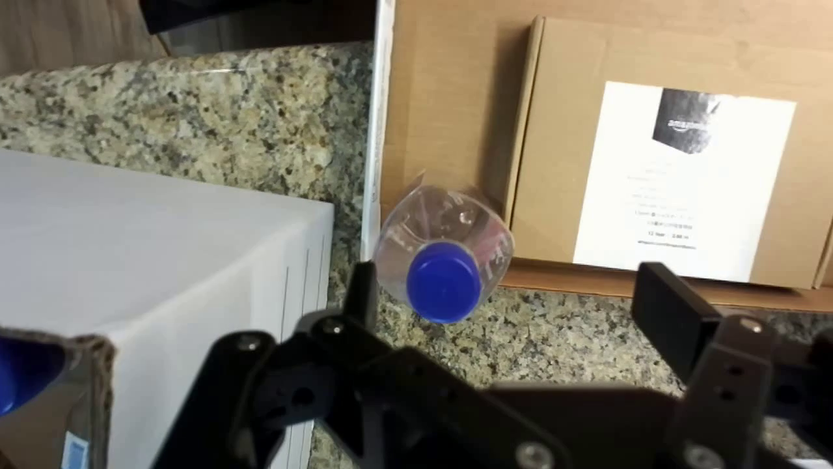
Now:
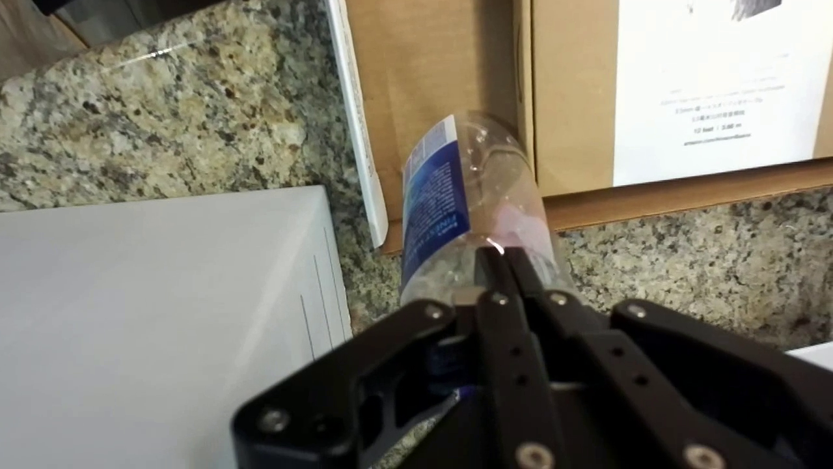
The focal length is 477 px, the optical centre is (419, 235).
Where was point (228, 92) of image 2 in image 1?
[280, 111]
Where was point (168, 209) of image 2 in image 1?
[202, 188]
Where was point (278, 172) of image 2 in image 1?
[300, 184]
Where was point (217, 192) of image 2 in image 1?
[246, 188]
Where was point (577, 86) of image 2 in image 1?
[555, 172]
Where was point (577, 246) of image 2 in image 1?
[537, 314]
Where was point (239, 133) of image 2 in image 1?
[279, 145]
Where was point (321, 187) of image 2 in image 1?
[331, 205]
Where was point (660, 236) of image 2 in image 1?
[612, 323]
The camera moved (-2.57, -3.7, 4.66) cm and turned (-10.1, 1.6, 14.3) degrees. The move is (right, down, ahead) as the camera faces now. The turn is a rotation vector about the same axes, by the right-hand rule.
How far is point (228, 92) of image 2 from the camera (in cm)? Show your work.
Same point in image 1: (280, 111)
Lens distortion: small
With the camera's turn undone = (280, 111) rotated by (10.1, -1.6, -14.3) degrees = (218, 59)
Shift in y = 59 − 92 = -33 px
Pixels from centre = 59 − 235 = -176 px
Depth = (focal length × move down − pixels from centre × move ahead) ÷ shift = (477 × (-3.7) − (-176) × 4.66) ÷ (-33) = (-1764.9 − (-820.16)) ÷ (-33) = -944.74 ÷ (-33) = 28.6 cm
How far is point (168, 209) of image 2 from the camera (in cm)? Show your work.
Same point in image 1: (202, 188)
Lens distortion: small
With the camera's turn undone = (202, 188) rotated by (10.1, -1.6, -14.3) degrees = (165, 160)
Shift in y = 160 − 209 = -49 px
Pixels from centre = 160 − 235 = -75 px
Depth = (focal length × move down − pixels from centre × move ahead) ÷ shift = (477 × (-3.7) − (-75) × 4.66) ÷ (-49) = (-1764.9 − (-349.5)) ÷ (-49) = -1415.4 ÷ (-49) = 28.9 cm
